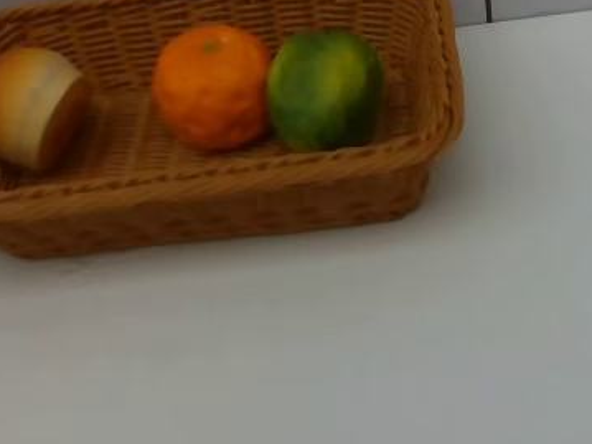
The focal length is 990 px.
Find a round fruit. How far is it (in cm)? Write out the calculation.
Pixel: (208, 81)
Edge pixels: (208, 151), (212, 25)
Span in the image = sqrt((212 - 208)^2 + (151 - 25)^2) = 126 px
Real span ≈ 7.3 cm
Depth = focal length * real span / span in the image = 990 * 7.3 / 126 = 57.4 cm
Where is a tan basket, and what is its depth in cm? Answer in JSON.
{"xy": [129, 188], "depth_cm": 50.1}
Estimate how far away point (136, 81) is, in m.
0.67
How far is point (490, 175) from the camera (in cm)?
57.6
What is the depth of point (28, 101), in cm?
57.2
